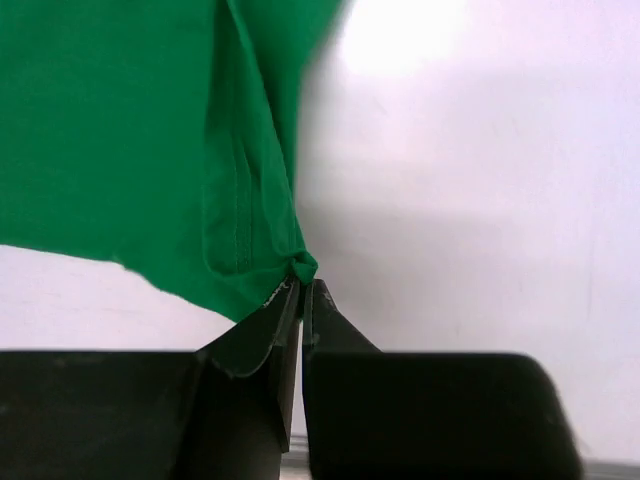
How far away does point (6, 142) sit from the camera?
0.237 metres

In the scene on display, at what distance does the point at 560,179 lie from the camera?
230 millimetres

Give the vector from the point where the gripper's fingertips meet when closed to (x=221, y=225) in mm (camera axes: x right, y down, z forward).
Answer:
(-53, -29, 84)

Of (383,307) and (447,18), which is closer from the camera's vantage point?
(447,18)

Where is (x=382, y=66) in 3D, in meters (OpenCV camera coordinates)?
(0.034, -0.099, 0.215)

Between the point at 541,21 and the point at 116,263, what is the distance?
0.290 metres

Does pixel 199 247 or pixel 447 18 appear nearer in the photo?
pixel 447 18

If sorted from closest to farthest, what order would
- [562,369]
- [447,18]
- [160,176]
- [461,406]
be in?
[461,406] < [447,18] < [160,176] < [562,369]

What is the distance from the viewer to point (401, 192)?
236 mm

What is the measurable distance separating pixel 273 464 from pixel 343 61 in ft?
0.655

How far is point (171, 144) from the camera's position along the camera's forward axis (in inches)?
8.99

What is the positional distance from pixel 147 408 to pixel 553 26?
0.258m

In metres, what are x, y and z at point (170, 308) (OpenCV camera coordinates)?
(-0.102, 0.043, 0.267)

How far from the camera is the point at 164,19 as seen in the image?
8.15 inches

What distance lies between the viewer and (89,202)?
247 mm

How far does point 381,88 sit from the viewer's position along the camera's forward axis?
219 mm

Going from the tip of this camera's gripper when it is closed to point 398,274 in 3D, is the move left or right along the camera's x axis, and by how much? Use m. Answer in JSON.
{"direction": "right", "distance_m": 0.057}

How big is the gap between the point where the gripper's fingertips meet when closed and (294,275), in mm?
18

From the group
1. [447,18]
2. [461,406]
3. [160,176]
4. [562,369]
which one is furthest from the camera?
[562,369]

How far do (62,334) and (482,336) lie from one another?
29.4 centimetres

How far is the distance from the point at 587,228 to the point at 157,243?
26.9 cm

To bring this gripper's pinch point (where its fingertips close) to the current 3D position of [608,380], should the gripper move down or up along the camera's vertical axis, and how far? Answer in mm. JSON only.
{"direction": "down", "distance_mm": 78}

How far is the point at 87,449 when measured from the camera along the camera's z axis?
3.0 cm

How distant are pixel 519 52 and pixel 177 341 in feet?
0.912

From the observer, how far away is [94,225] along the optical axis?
251mm

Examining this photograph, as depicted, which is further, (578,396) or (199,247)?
(578,396)

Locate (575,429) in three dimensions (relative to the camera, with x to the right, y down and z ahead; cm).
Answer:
(18.8, 13.5, 28.5)
